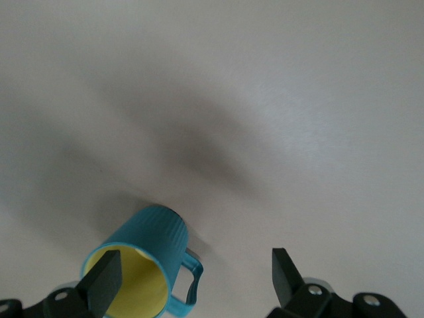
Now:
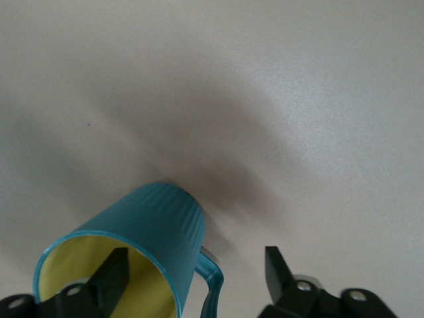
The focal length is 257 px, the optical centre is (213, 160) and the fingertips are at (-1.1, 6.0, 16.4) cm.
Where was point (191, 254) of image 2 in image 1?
[176, 253]
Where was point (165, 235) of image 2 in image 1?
[159, 242]
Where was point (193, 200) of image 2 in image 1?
[178, 216]
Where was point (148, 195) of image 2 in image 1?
[148, 216]
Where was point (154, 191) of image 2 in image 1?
[151, 213]
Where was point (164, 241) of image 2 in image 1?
[159, 246]
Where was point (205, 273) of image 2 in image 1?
[190, 267]
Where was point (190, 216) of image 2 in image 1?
[175, 228]
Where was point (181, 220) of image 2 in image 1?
[170, 232]
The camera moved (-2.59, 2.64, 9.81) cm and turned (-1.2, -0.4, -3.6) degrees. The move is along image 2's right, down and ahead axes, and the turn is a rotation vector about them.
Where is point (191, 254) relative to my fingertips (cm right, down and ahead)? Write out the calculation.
Same point in image 1: (176, 253)
Lens distortion: small, but the shift is too small to rely on once the turn is undone
Depth by eye: about 16.6 cm
Right of the camera = (x - centre x) * depth / focal length = (191 - 213) * 16.6 / 257 = -1.4 cm
Down from the camera = (y - centre y) * depth / focal length = (254 - 160) * 16.6 / 257 = 6.1 cm
Offset = (right, down, depth) - fingertips = (-1.4, 6.1, 16.6) - (-1.1, 6.0, 16.4) = (-0.3, 0.1, 0.2) cm
Is that point where the fingertips would close? yes
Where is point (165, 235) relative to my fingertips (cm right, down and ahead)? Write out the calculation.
Same point in image 1: (159, 242)
Lens distortion: small
Without the rotation = (159, 242) rotated by (1.2, 0.4, 3.6) degrees = (156, 233)
Disparity in x = 156 - 165 = -9 px, too small to triangulate
Depth by eye: about 14.9 cm
Right of the camera = (x - centre x) * depth / focal length = (165 - 213) * 14.9 / 257 = -2.8 cm
Down from the camera = (y - centre y) * depth / focal length = (235 - 160) * 14.9 / 257 = 4.3 cm
Offset = (right, down, depth) - fingertips = (-2.8, 4.3, 14.9) - (-1.1, 6.0, 16.4) = (-1.7, -1.7, -1.5) cm
Is that point where the fingertips would close? maybe
